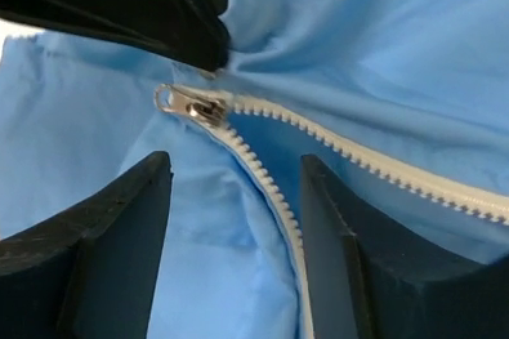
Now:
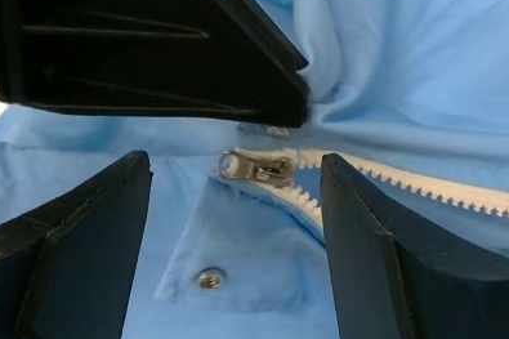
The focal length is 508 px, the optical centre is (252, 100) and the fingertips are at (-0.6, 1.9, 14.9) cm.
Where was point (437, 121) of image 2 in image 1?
[382, 91]
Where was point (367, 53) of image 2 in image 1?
[314, 9]
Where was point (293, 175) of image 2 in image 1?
[226, 117]
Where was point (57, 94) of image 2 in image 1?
[2, 1]
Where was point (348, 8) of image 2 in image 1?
out of view
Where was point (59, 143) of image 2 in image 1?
[87, 56]
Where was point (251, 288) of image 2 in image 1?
[194, 218]
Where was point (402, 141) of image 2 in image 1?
[330, 104]
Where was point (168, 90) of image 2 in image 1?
[101, 15]
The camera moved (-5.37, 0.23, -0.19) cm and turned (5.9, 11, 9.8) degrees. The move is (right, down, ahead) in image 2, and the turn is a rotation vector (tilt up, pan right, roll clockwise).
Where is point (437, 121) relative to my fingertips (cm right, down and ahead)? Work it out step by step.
Same point in image 1: (382, 91)
Lens distortion: small
Without the rotation = (382, 91) rotated by (-5.9, -11, -9.8) degrees = (283, 130)
Parallax in x = 283 - 437 = -154 px
Pixels from centre = 283 - 252 = 31 px
Depth = (focal length · move right - pixels from centre · move ahead) / parallax = (508 · (-5.37) - 31 · (-0.19)) / (-154) = (-2727.96 - (-5.89)) / (-154) = -2722.07 / (-154) = 17.7 cm
Right of the camera = (x - centre x) · depth / focal length = (437 - 252) · 17.7 / 508 = 6.4 cm
Down from the camera = (y - centre y) · depth / focal length = (121 - 100) · 17.7 / 508 = 0.7 cm
Offset = (right, down, depth) - fingertips = (6.4, 0.7, 17.7) - (-0.6, 1.9, 14.9) = (7.0, -1.2, 2.8) cm
If I closed now, would that point be between the fingertips? no
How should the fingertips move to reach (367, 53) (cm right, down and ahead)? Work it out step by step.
Same point in image 1: (314, 9)
Lens distortion: small
Without the rotation = (314, 9) rotated by (-5.9, -11, -9.8) degrees = (205, 61)
Parallax in x = 205 - 367 = -162 px
Pixels from centre = 205 - 252 = -47 px
Depth = (focal length · move right - pixels from centre · move ahead) / parallax = (508 · (-5.37) - (-47) · (-0.19)) / (-162) = (-2727.96 - 8.93) / (-162) = -2736.89 / (-162) = 16.9 cm
Right of the camera = (x - centre x) · depth / focal length = (367 - 252) · 16.9 / 508 = 3.8 cm
Down from the camera = (y - centre y) · depth / focal length = (53 - 100) · 16.9 / 508 = -1.6 cm
Offset = (right, down, depth) - fingertips = (3.8, -1.6, 16.9) - (-0.6, 1.9, 14.9) = (4.4, -3.5, 2.0) cm
If I closed now, would that point be between the fingertips? no
